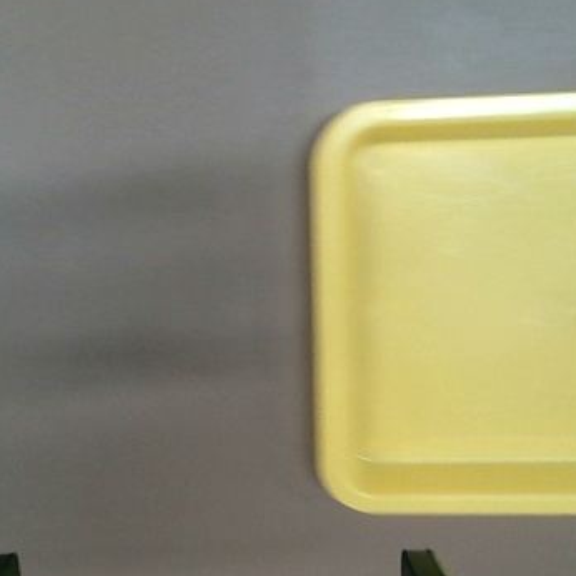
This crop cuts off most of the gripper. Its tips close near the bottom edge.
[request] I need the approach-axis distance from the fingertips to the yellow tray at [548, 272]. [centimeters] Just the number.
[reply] 24.6
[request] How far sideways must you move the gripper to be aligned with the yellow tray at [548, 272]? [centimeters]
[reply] 19.7 to the right
